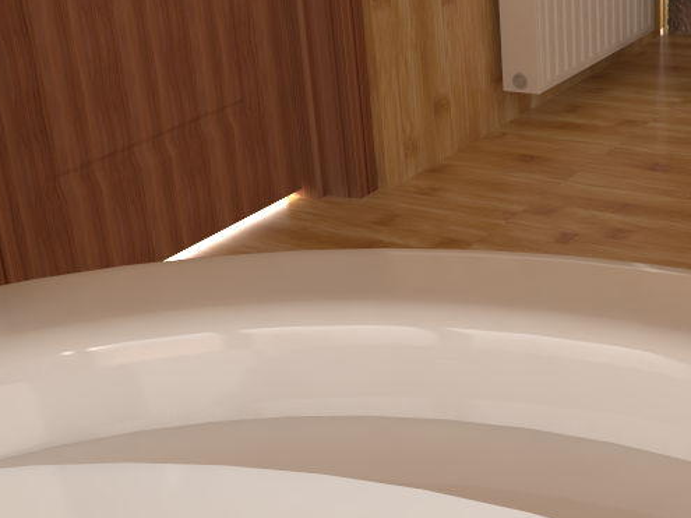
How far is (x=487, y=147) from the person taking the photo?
2.95m

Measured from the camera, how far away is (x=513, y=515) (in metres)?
0.58

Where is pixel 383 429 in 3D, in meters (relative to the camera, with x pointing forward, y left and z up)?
(0.58, -0.02, -0.08)

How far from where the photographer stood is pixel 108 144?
7.45ft

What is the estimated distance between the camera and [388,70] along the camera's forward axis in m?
2.67

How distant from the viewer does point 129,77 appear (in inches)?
89.8

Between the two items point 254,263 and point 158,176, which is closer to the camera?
point 254,263

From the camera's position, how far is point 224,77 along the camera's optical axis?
2.48 meters

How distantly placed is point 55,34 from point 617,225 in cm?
113

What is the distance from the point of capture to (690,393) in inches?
20.6

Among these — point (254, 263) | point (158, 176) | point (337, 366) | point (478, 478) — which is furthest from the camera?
point (158, 176)

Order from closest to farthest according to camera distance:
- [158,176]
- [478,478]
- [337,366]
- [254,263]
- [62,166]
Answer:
[478,478] < [337,366] < [254,263] < [62,166] < [158,176]

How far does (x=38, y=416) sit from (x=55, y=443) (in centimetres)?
2

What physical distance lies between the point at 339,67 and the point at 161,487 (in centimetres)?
206

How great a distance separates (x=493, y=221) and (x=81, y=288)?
1934 millimetres

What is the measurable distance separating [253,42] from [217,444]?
202cm

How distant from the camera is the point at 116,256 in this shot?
2.33 metres

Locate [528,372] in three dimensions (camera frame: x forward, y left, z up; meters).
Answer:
(0.56, -0.08, -0.05)

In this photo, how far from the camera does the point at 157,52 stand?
2.33 metres

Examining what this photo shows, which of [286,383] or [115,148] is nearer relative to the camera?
[286,383]

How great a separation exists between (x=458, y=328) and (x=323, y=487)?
11 centimetres

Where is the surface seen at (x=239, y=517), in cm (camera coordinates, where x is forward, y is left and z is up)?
(61, 5, -13)

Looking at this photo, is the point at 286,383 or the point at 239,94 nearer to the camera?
the point at 286,383
